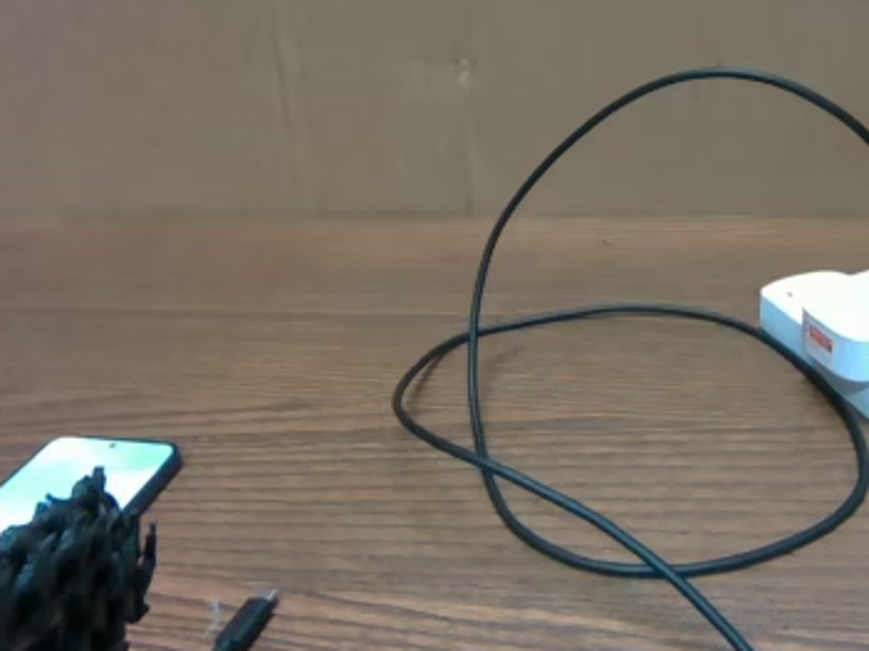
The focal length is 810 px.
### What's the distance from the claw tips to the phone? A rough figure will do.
Around 36 cm, I'd say.

